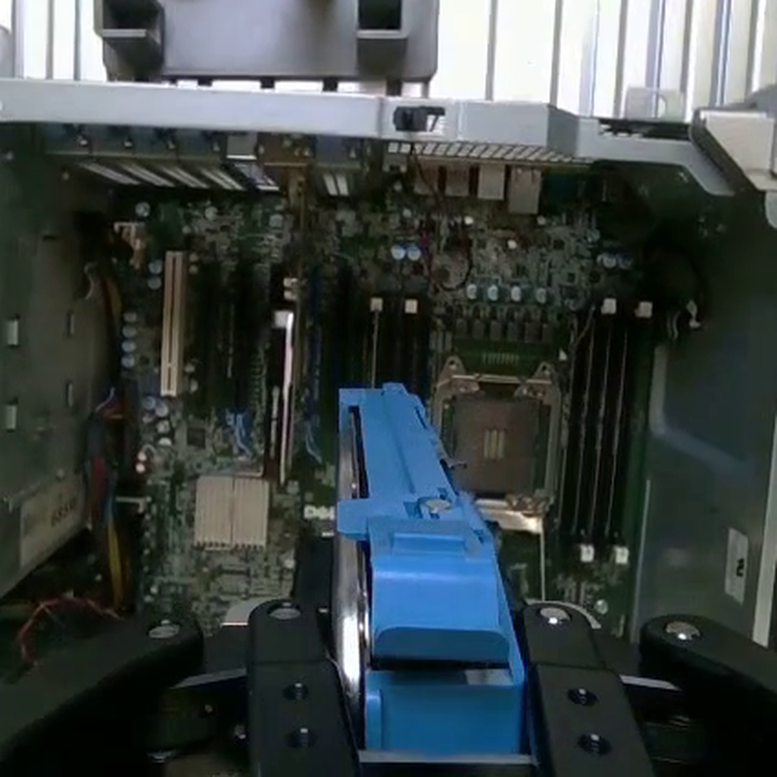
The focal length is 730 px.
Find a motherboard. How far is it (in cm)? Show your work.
Location: (503, 301)
Opposite edges: (122, 394), (643, 402)
Apparent span = √((643 - 122)² + (402 - 394)²) = 521 px
True span ≈ 31.9 cm
Depth = focal length × true span / apparent span = 730 × 31.9 / 521 = 44.7 cm
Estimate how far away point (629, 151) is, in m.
0.298
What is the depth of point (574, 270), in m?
0.437
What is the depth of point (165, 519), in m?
0.457
